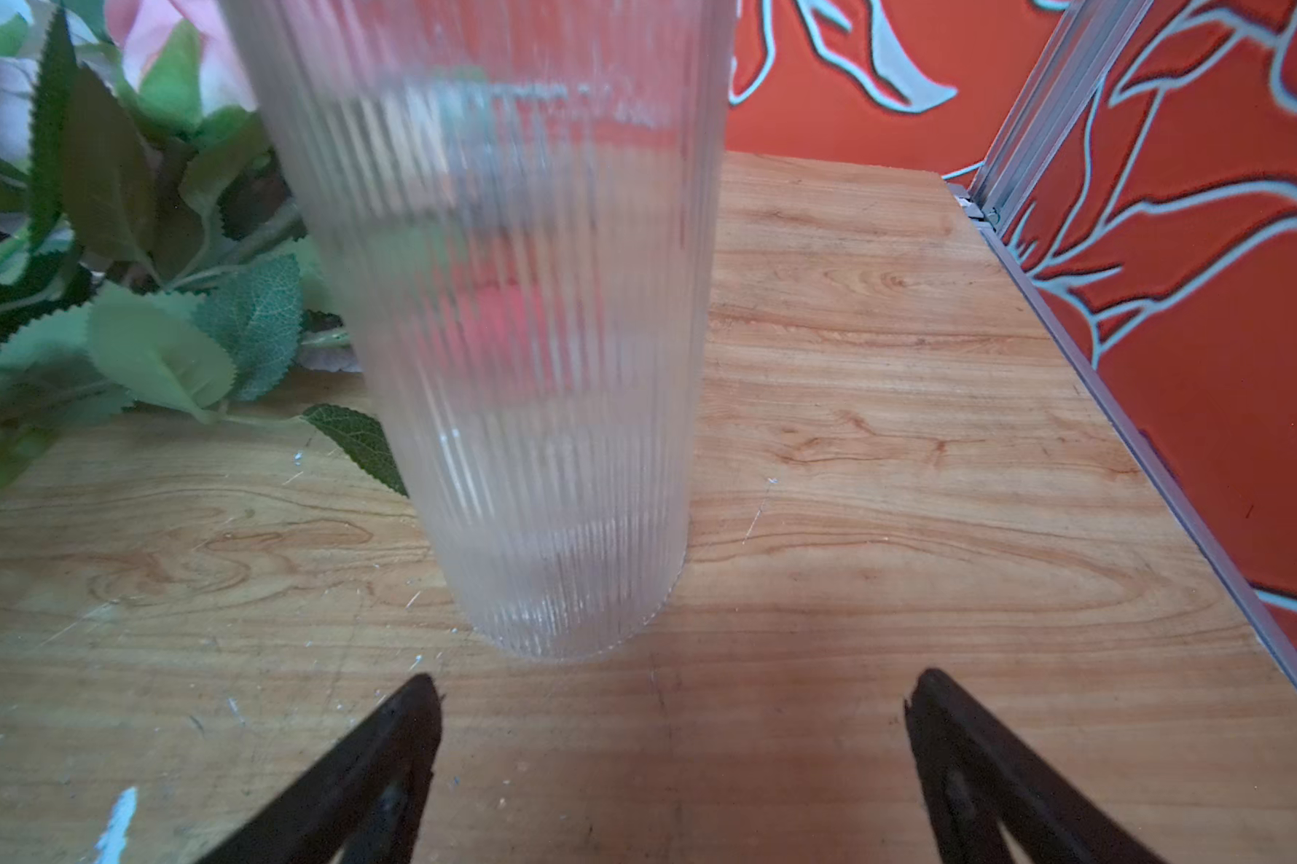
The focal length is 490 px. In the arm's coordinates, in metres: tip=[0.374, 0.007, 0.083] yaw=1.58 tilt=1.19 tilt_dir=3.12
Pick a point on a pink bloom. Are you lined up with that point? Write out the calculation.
Pink bloom: at (151, 28)
Spot straight below the gripper: (655, 760)
Error right in the image ≈ -0.188 m
Error up in the image ≈ 0.189 m
Image right, in the arm's axes = (cos(yaw), sin(yaw)) = (cos(1.58), sin(1.58)) = (-0.009, 1.000)
Image up, in the arm's axes = (-sin(yaw), cos(yaw)) = (-1.000, -0.009)
Move = error right × image right + error up × image up = -0.188 × (-0.009, 1.000) + 0.189 × (-1.000, -0.009) = (-0.187, -0.190) m
Goal = tip + move = (0.374, 0.007) + (-0.187, -0.190) = (0.187, -0.183) m
Length of the move = √((-0.187)² + (-0.190)²) = 0.267 m
Lined up (within 0.02 m)? 0.267 ≥ 0.02, so no
